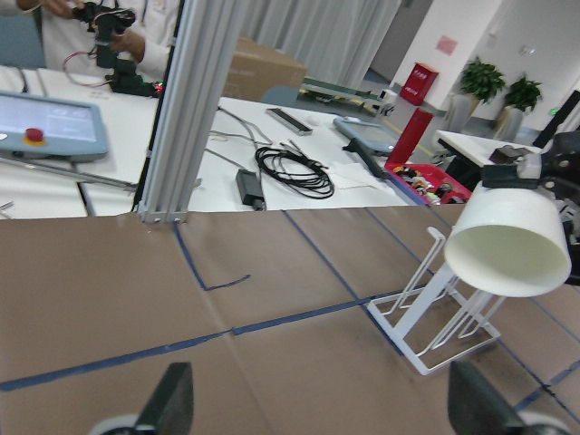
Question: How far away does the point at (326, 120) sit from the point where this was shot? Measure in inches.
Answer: 63 inches

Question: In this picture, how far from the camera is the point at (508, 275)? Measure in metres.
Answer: 0.43 metres

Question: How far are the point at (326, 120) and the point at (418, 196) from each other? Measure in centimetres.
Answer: 52 centimetres

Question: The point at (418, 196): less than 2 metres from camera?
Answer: yes

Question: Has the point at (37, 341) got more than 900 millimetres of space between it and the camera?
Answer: no

